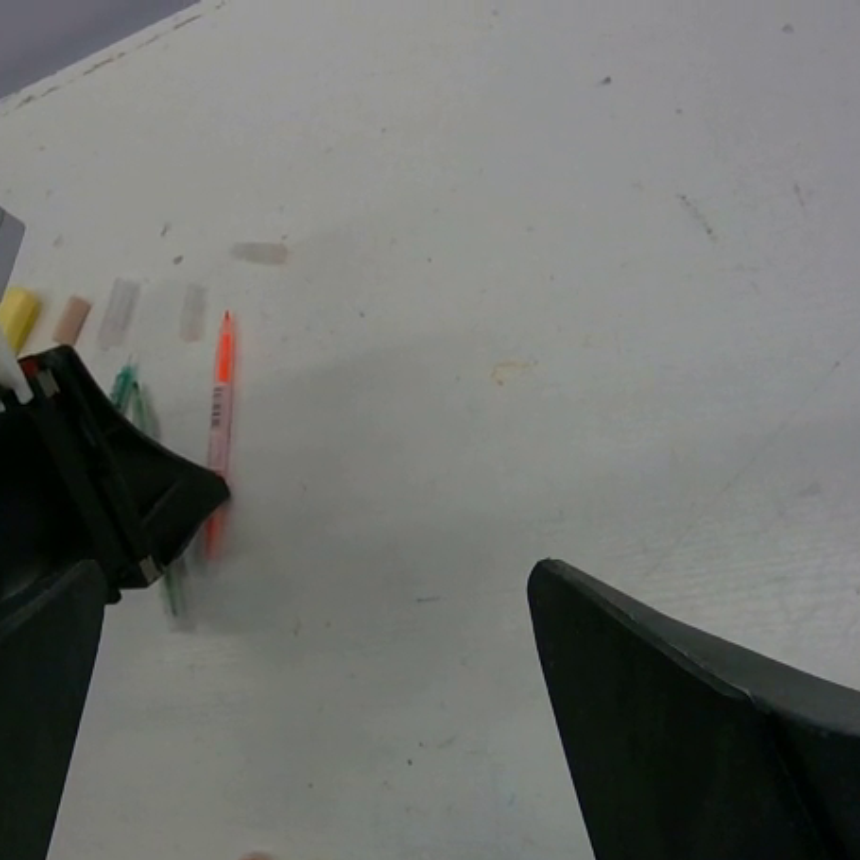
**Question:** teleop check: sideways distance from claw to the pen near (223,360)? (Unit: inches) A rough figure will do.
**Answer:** 2 in left

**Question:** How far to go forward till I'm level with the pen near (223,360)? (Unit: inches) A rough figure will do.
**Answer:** about 9 in

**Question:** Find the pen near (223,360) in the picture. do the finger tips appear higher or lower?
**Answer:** lower

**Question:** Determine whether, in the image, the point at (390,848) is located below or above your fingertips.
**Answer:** below

